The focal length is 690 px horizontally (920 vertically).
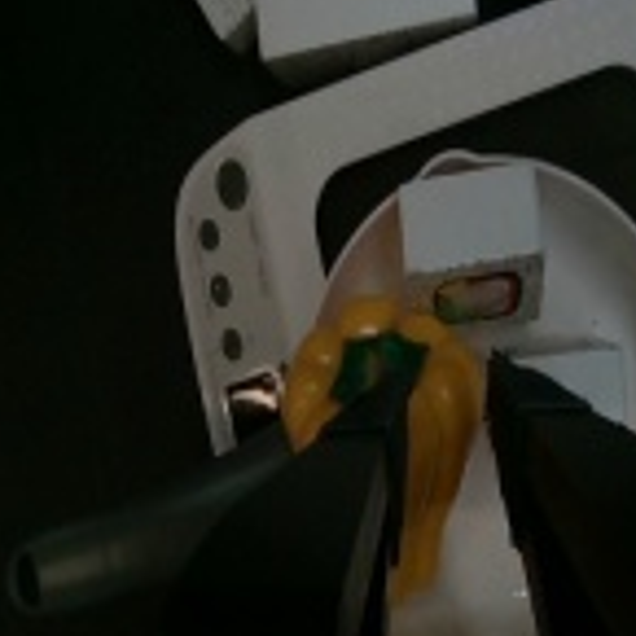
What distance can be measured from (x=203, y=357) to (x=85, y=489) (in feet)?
0.240

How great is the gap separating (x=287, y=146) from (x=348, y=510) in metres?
0.160

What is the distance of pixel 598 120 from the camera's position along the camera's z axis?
8.65 inches

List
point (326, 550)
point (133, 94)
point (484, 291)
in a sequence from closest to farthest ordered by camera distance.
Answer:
1. point (326, 550)
2. point (484, 291)
3. point (133, 94)

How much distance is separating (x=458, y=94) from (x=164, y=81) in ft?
0.394

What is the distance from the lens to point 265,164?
23.8cm

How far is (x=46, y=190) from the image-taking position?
0.950ft

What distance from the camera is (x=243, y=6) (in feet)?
0.830

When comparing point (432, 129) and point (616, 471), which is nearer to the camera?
point (616, 471)

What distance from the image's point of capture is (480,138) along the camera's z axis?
0.228 metres

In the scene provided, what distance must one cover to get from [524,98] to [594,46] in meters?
0.026

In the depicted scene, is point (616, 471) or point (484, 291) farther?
point (484, 291)

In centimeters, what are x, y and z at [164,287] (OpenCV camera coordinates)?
(-5.9, -0.9, 27.9)

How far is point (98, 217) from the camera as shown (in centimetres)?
28.5

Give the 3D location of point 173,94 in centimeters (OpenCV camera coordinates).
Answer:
(-5.5, -6.5, 27.8)

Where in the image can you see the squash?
(453, 418)

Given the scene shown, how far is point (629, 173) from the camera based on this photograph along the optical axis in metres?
0.218

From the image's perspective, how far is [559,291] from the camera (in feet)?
0.693
